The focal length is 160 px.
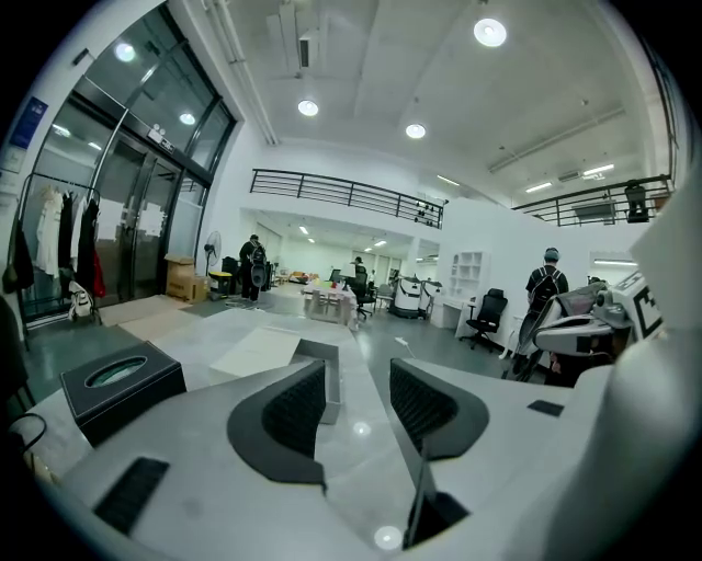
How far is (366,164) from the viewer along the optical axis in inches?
175.20

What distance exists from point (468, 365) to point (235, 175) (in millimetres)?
6020

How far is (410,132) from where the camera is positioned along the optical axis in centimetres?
326.4

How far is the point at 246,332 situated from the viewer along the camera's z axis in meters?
0.528

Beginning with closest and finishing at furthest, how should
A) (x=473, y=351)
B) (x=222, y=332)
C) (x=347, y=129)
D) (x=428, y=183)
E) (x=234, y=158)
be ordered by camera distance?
(x=222, y=332) < (x=473, y=351) < (x=234, y=158) < (x=347, y=129) < (x=428, y=183)

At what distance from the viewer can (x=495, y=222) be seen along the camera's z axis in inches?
110.95

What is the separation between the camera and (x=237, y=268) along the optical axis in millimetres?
3403

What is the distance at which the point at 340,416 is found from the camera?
10.65 inches

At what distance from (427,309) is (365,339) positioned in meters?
2.358

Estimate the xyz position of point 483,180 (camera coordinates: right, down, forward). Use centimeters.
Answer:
(488.3, -381.2, 474.3)

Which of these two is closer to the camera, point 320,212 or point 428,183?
point 320,212

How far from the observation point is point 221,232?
130.64 inches

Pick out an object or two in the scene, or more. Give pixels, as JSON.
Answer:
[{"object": "box", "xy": [326, 379]}]

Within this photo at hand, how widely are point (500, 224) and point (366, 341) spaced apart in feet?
11.676

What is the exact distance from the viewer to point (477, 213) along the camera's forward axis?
3.289 m

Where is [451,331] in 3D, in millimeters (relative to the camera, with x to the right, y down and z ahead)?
(2162, 1122, 3288)

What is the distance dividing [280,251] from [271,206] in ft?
10.363

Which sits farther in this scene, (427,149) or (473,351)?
(427,149)
